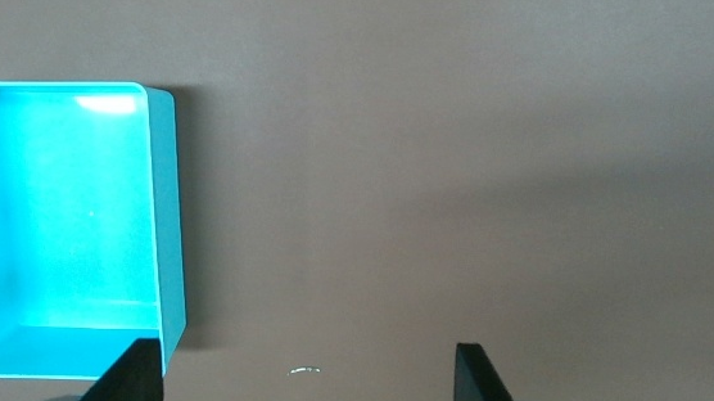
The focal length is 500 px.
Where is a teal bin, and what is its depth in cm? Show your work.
Pixel: (52, 193)
Endpoints: (55, 82), (55, 378)
Apparent size = 378 - 82 = 296 px
True size ≈ 33.5 cm
Distance = focal length · true size / apparent size = 500 · 33.5 / 296 = 56.6 cm
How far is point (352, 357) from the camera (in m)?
0.640
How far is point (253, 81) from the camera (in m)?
0.573
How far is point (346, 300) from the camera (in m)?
0.624
